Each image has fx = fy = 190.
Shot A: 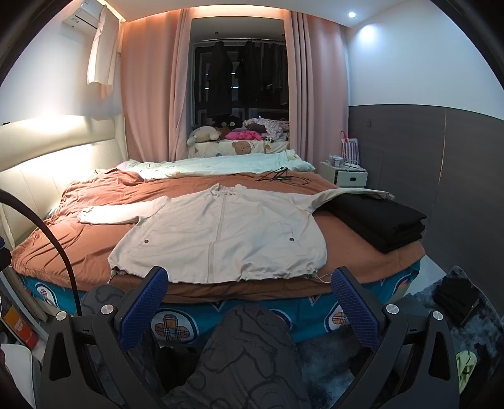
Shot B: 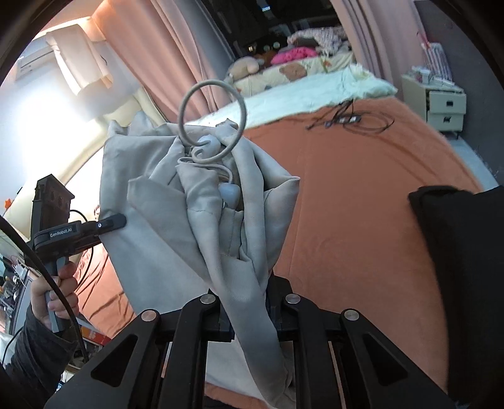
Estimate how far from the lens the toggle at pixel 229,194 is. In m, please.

0.10 metres from the camera.

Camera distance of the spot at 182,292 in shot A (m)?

The depth is 0.35 metres.

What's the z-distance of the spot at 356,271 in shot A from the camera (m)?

Roughly 0.42 metres from the viewpoint.

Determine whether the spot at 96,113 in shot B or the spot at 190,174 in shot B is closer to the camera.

The spot at 190,174 in shot B is nearer.

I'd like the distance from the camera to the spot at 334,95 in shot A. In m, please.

About 1.65 metres.

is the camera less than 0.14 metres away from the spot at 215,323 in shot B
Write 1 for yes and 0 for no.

1

